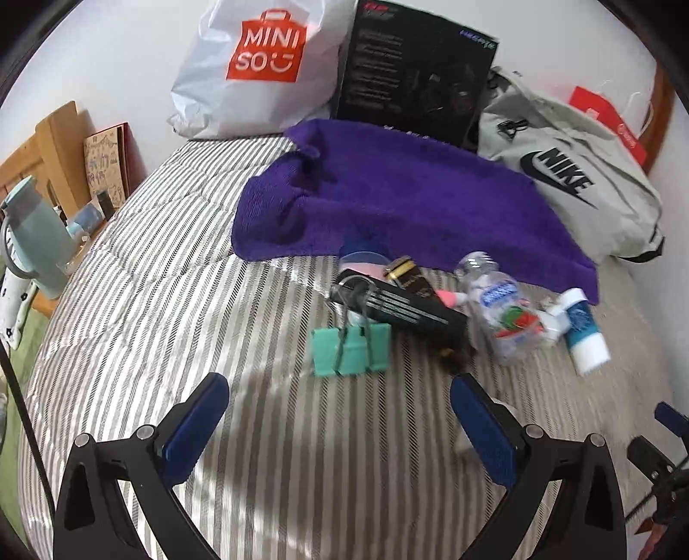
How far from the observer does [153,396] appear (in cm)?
11.3

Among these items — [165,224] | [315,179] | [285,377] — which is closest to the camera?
[285,377]

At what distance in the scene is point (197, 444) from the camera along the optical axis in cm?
7.2

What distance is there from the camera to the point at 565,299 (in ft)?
0.571

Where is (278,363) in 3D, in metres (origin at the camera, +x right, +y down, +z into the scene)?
(-0.034, 0.035, 0.139)

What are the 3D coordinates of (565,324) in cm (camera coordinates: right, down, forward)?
(19.5, 2.2, 16.7)

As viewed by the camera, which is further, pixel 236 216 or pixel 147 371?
pixel 236 216

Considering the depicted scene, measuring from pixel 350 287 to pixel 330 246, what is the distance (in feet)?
0.174

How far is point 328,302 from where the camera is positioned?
16.7 cm

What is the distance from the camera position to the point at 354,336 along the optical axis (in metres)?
0.137

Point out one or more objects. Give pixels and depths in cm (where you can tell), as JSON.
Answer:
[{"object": "clear bottle", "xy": [501, 308]}, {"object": "green binder clip", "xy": [351, 350], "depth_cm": 13.6}, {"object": "black box", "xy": [405, 306], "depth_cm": 14.0}, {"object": "teal flask", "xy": [32, 241]}, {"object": "blue-and-white bottle", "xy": [583, 329]}, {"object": "black carton", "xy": [413, 73]}]

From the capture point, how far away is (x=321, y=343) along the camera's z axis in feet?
0.436

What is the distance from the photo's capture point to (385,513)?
0.097m

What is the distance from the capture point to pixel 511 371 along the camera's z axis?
0.501 feet

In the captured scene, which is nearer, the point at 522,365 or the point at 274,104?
the point at 522,365

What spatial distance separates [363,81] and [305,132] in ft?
0.483

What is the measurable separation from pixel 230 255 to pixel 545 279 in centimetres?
28.2

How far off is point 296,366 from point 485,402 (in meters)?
0.097
